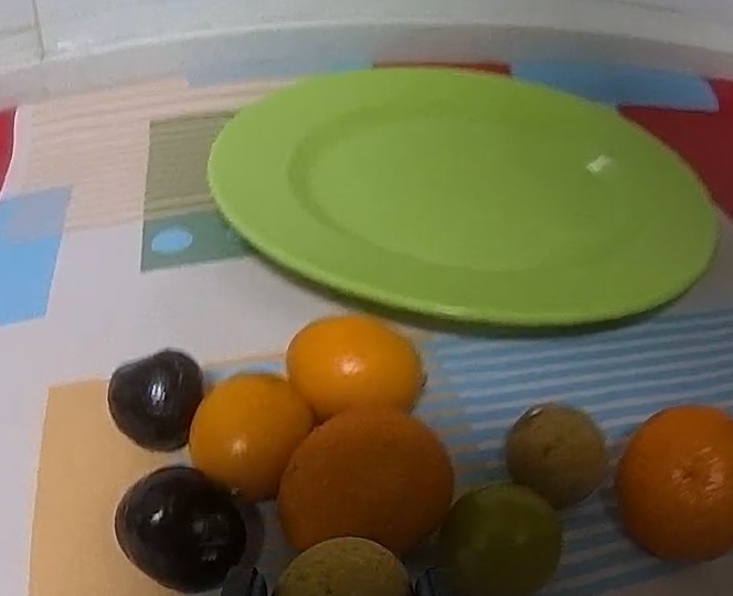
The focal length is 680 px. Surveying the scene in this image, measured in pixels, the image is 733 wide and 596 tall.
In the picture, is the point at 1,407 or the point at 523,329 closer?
the point at 1,407

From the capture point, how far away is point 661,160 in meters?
0.307

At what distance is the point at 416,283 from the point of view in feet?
0.728

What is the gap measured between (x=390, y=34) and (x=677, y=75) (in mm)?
207

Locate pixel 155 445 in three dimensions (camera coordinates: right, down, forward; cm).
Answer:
(-5.8, 4.0, 17.7)

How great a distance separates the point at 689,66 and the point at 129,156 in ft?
1.229

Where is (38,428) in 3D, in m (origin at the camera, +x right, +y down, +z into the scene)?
(-0.101, 0.037, 0.188)

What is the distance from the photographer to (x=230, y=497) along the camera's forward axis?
0.490 ft

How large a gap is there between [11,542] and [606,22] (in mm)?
438

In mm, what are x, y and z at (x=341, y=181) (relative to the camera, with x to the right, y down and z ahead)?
(-11, -51, 294)

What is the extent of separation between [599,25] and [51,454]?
0.405m

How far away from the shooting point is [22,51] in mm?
343

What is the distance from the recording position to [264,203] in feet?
0.846

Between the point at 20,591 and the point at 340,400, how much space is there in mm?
99

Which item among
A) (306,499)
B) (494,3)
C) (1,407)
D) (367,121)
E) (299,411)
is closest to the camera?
(306,499)

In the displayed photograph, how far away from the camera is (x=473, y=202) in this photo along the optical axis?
28.7cm

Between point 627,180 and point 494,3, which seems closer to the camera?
point 627,180

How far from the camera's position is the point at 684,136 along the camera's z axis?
0.379 m

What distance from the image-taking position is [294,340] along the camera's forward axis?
18.5cm

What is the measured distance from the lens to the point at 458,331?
227 mm

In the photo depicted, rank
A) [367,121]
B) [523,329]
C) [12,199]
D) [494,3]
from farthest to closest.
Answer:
[494,3] → [367,121] → [12,199] → [523,329]

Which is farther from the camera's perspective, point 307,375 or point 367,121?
point 367,121

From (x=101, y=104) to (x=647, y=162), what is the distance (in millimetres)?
288
